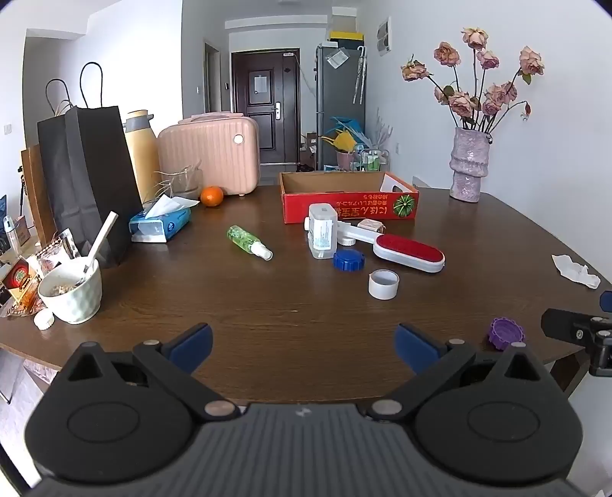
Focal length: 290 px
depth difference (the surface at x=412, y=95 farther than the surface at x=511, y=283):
1.234 meters
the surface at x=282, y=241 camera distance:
0.578 meters
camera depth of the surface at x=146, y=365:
0.071 meters
